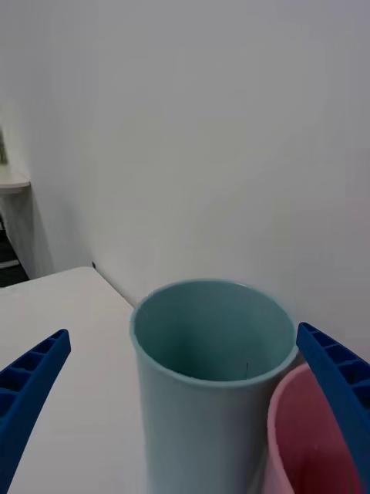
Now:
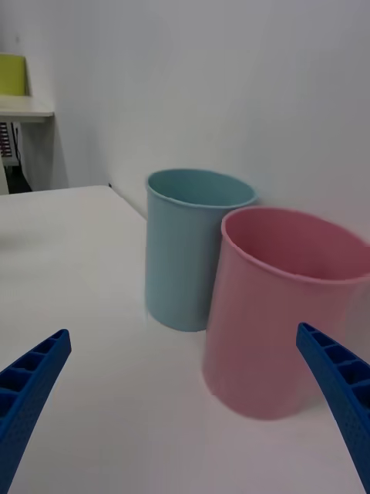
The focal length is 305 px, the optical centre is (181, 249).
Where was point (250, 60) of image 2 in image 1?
[261, 137]
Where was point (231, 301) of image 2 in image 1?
out of view
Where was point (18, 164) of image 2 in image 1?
[2, 228]
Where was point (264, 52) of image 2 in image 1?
[282, 127]
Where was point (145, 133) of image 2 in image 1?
[128, 214]
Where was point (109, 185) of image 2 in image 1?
[93, 265]
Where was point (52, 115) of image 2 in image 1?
[29, 184]
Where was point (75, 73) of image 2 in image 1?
[47, 144]
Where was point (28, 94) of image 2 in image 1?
[5, 162]
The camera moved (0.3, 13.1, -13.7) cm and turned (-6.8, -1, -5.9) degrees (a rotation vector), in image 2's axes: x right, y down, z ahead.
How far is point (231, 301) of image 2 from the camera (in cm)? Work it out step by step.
Same point in image 1: out of view, so can't triangulate
Depth by eye: about 32.3 cm
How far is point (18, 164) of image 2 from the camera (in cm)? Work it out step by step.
Same point in image 1: (2, 228)
Lens distortion: small
Without the rotation = (2, 228) rotated by (6.8, 1, 5.9) degrees = (11, 173)
Shift in y = 173 - 164 = 9 px, too small to triangulate
Depth by eye: about 315.8 cm
